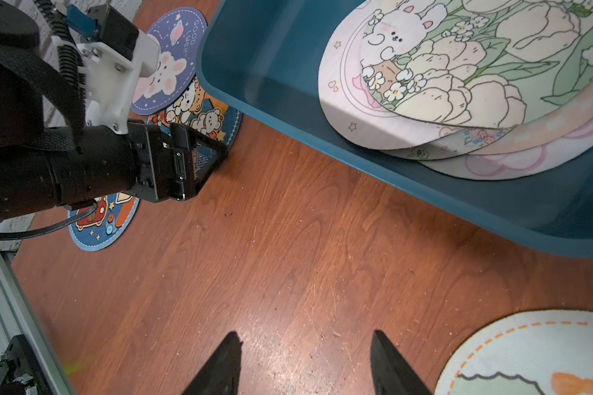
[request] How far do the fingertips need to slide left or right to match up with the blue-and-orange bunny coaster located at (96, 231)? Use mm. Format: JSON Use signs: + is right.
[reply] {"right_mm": -323}
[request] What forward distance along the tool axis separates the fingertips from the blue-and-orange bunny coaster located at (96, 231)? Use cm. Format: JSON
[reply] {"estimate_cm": 24.4}
